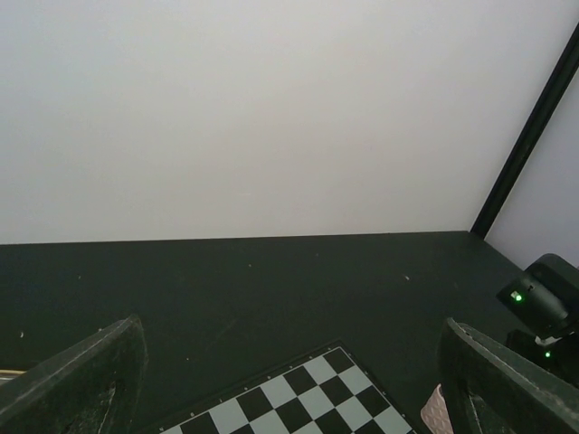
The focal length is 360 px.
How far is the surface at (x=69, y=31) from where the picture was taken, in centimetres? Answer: 45.9 centimetres or so.
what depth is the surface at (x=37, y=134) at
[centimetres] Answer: Somewhere near 51.1 centimetres.
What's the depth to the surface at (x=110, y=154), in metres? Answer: Roughly 0.558 metres from the viewpoint.
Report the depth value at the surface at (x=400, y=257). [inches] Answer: 29.0 inches from the camera.
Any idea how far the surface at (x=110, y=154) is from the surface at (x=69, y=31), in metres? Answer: About 0.174 metres, straight-line.
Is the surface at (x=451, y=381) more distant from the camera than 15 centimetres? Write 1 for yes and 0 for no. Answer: 0
